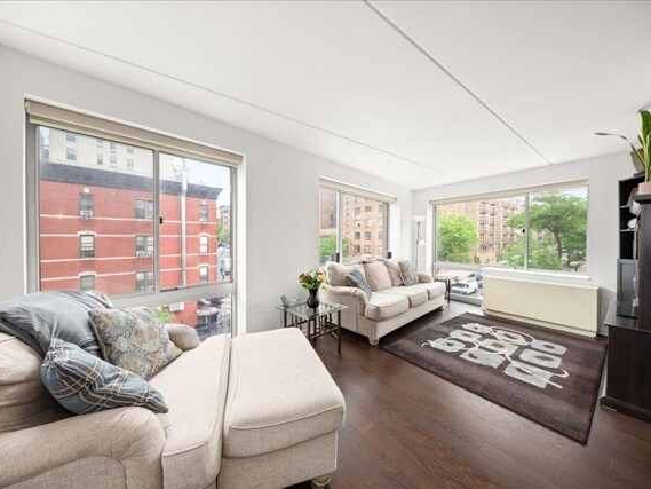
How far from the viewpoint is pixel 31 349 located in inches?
35.9

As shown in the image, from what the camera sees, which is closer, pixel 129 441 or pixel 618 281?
pixel 129 441

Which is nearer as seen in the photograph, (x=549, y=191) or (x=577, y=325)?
(x=577, y=325)

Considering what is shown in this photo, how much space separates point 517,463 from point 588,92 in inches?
101

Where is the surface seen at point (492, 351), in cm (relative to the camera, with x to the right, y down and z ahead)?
(180, 115, 262)

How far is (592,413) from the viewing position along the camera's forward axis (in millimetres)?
1709

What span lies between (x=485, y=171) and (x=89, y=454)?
4946 mm

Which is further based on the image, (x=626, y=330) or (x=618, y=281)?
(x=618, y=281)

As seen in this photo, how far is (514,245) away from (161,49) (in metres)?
5.15

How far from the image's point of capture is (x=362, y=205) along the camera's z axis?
4.42 m

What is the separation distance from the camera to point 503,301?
3771 mm

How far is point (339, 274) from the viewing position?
3.24m

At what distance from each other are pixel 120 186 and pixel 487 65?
2924mm

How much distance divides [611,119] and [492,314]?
111 inches

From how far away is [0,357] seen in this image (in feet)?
2.66

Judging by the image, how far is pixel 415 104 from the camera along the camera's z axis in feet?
6.69

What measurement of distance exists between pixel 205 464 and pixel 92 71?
8.32 ft

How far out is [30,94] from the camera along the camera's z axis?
156 centimetres

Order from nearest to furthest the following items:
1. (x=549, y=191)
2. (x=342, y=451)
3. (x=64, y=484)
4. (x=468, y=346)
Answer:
(x=64, y=484), (x=342, y=451), (x=468, y=346), (x=549, y=191)

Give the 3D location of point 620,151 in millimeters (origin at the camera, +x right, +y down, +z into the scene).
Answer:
(3698, -1164, 3064)

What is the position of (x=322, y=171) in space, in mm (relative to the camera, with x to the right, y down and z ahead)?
(-55, -1038, 3421)

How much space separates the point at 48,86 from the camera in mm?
1621

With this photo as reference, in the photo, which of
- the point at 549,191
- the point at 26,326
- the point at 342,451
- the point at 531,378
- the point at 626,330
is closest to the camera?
the point at 26,326
